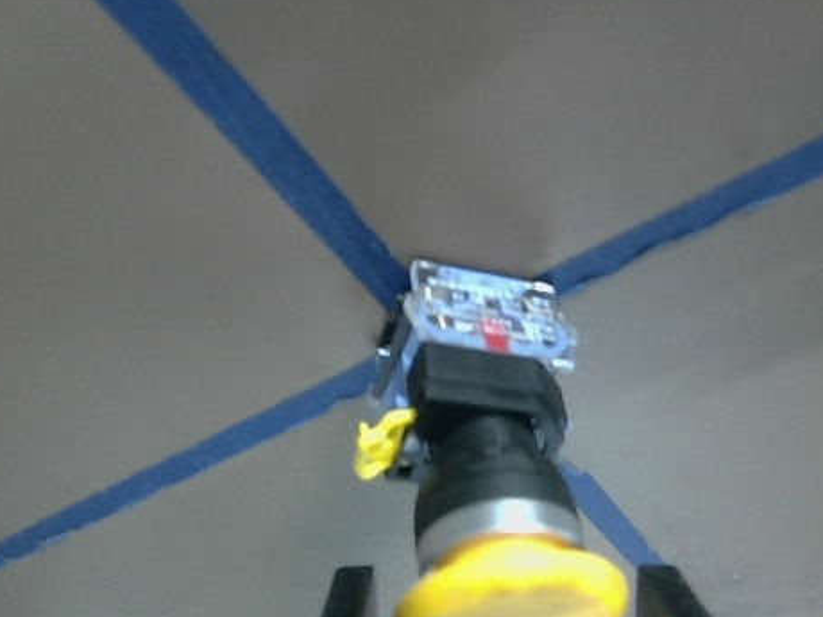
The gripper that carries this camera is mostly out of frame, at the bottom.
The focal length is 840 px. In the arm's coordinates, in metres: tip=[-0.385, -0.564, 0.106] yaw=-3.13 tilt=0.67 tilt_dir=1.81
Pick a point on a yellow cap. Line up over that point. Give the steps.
Yellow cap: at (507, 610)
Going straight down, the gripper lands at: (508, 604)
Offset right in the image ≈ -0.002 m
Offset up in the image ≈ 0.008 m
Image right, in the arm's axes = (cos(yaw), sin(yaw)) = (cos(-3.13), sin(-3.13)) = (-1.000, -0.012)
Image up, in the arm's axes = (-sin(yaw), cos(yaw)) = (0.012, -1.000)
Move = offset right × image right + offset up × image up = -0.002 × (-1.000, -0.012) + 0.008 × (0.012, -1.000) = (0.002, -0.008) m
Target = tip + move = (-0.385, -0.564) + (0.002, -0.008) = (-0.383, -0.572) m
Length of the move = √(0.002² + (-0.008)²) = 0.008 m
Lined up to begin with (within 0.02 m)? 0.008 < 0.02, so yes
